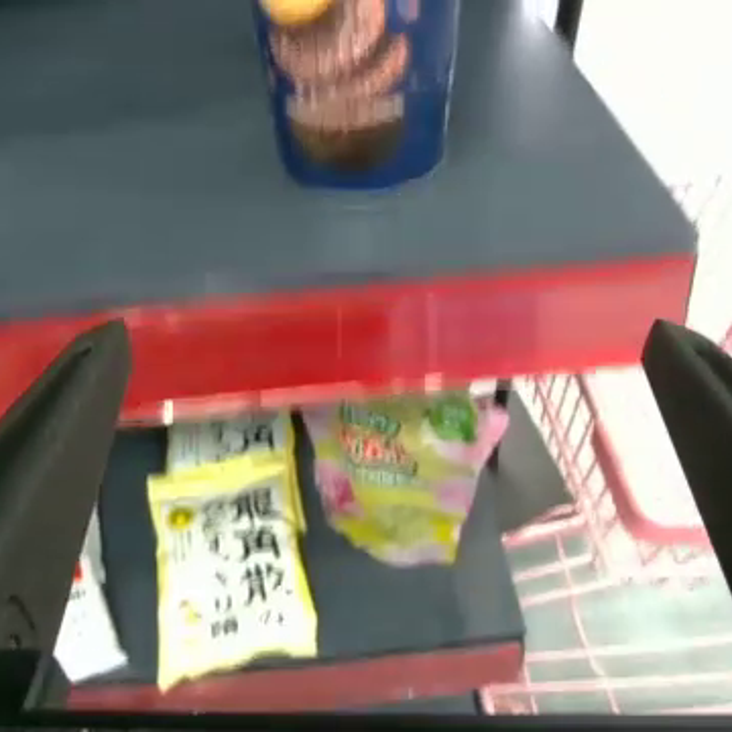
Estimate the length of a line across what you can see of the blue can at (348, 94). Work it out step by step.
Physical size ≈ 6.2 cm
Endpoints: (271, 94), (450, 94)
Apparent size = 450 − 271 = 179 px
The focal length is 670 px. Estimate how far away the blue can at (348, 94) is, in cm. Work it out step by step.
Depth = focal length × physical size ÷ apparent size = 670 × 6.2 ÷ 179 = 23.2 cm
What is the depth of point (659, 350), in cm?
11.5
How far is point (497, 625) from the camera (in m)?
0.47
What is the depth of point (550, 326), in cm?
22.5
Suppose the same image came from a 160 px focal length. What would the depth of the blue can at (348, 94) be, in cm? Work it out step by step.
Depth = focal length × physical size ÷ apparent size = 160 × 6.2 ÷ 179 = 5.5 cm
